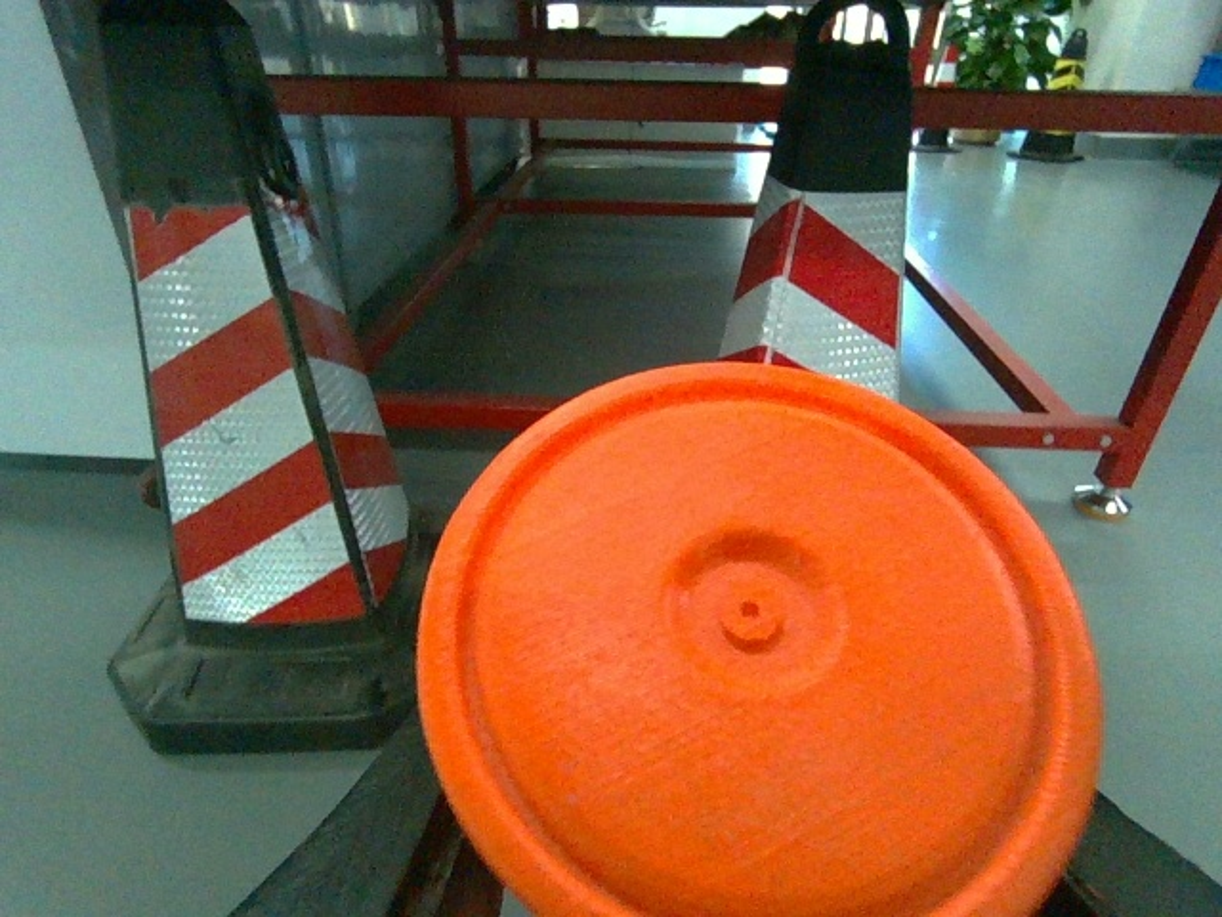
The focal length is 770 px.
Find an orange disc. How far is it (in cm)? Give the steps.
Position in the image: (757, 660)
Endpoints: (421, 639), (1087, 639)
Size in pixels = 1087 − 421 = 666 px
True size ≈ 5.5 cm
Depth = focal length × true size ÷ size in pixels = 770 × 5.5 ÷ 666 = 6.4 cm
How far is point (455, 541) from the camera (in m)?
0.064
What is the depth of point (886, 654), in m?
0.064
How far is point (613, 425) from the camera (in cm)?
6.6
